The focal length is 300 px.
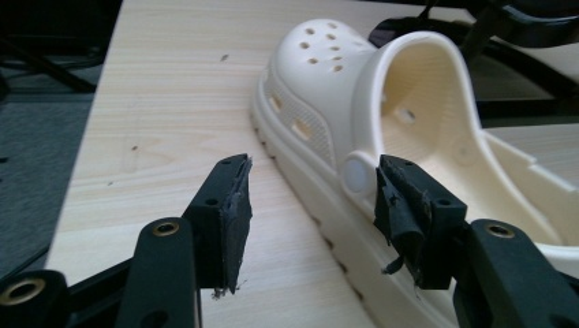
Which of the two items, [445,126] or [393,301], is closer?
[393,301]

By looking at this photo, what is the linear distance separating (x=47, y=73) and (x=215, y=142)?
112.8 cm

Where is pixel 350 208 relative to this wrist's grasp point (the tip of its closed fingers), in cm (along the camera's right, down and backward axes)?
(2.2, 1.7, -4.4)

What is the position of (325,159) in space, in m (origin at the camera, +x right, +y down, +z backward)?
(0.022, -0.002, -0.172)

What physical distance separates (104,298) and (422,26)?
45.5 centimetres

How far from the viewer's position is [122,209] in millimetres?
169

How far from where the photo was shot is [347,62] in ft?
0.61

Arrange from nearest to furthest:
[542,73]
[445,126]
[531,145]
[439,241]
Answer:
1. [439,241]
2. [445,126]
3. [531,145]
4. [542,73]

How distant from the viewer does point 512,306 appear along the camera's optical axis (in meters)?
0.05

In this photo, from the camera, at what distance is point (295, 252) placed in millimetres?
168

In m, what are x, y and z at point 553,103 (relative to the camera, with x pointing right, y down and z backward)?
(0.300, -0.068, -0.331)

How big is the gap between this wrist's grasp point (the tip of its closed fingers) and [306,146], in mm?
74

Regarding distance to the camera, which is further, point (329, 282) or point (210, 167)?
point (210, 167)

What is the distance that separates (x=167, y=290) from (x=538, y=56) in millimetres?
647

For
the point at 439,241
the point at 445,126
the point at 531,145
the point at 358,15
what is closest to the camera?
the point at 439,241

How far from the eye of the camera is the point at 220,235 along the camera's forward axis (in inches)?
2.90

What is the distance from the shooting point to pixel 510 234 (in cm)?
6.6

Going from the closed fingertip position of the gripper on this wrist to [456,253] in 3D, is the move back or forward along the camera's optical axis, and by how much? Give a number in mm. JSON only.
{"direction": "back", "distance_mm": 39}

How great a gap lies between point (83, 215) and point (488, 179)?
0.766 feet

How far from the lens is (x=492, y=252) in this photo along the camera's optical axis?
0.06 m

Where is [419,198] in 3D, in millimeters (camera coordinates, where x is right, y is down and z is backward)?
(36, 10, -80)

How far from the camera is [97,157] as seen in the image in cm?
19.3

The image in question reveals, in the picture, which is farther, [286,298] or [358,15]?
[358,15]

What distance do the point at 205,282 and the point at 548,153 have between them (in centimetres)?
34.3

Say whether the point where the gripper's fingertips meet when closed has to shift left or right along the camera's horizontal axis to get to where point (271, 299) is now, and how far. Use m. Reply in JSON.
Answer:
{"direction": "left", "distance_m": 0.019}

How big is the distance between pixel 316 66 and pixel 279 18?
25.2 cm

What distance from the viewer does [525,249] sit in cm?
6.1
